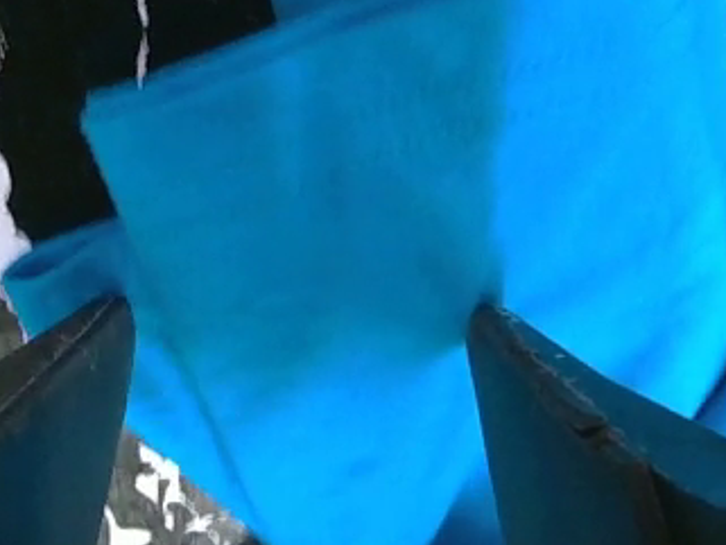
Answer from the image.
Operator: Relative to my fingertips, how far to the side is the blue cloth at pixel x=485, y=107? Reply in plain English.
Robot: Just about 2.6 cm to the right.
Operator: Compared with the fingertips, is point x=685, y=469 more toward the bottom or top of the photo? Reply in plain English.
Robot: Point x=685, y=469 is nearer the bottom of the photo than the fingertips.
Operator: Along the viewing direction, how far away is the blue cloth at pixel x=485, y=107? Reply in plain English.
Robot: Depth: 12.3 cm.
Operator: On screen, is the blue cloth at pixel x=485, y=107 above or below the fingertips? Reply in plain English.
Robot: The blue cloth at pixel x=485, y=107 appears above the fingertips in the image.
